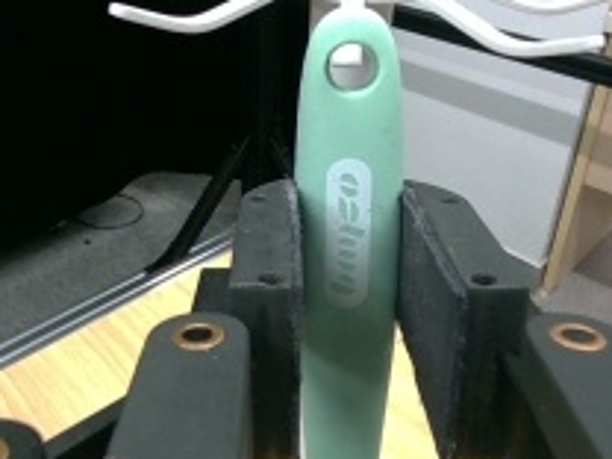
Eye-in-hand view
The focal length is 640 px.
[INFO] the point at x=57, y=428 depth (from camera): 21.2 inches
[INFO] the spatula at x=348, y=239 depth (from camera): 4.1 inches
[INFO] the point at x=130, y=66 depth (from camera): 63.6 inches
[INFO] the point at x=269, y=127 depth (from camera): 66.8 inches
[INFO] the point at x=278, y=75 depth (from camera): 64.5 inches
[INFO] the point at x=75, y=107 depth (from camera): 60.6 inches
